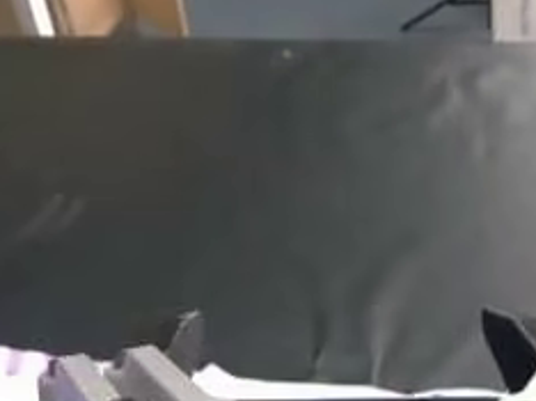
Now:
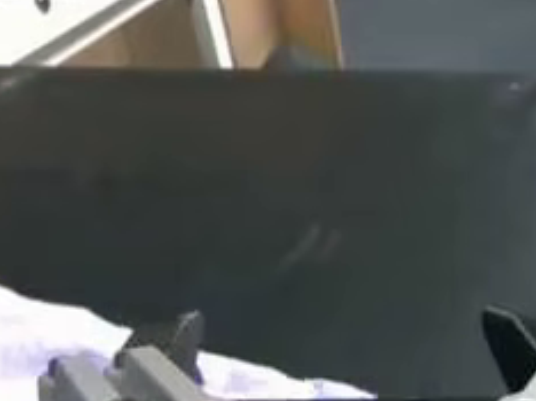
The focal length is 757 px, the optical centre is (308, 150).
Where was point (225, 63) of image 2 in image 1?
[45, 31]
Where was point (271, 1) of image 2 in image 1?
out of view
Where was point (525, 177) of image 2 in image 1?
[275, 143]
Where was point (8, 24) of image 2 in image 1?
out of view
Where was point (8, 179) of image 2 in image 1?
out of view
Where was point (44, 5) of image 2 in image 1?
out of view
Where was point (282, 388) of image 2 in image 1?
out of view
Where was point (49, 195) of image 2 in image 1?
out of view
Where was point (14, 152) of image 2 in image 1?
out of view
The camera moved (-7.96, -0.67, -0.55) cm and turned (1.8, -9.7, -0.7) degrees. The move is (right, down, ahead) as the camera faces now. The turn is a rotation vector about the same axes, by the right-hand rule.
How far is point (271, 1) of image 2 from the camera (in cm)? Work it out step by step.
Match in image 1: out of view, so can't triangulate
Depth ≈ 256.7 cm
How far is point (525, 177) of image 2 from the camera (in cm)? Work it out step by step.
Match in image 1: (275, 143)
Lens distortion: small
Without the rotation = (275, 143) rotated by (-1.8, 9.7, 0.7) degrees = (404, 167)
Disparity in x = 404 - 525 = -121 px
Pixels from centre = 404 - 308 = 96 px
Depth = (focal length · move right - pixels from centre · move ahead) / disparity = (757 · (-7.96) - 96 · (-0.55)) / (-121) = (-6025.72 - (-52.8)) / (-121) = -5972.92 / (-121) = 49.4 cm
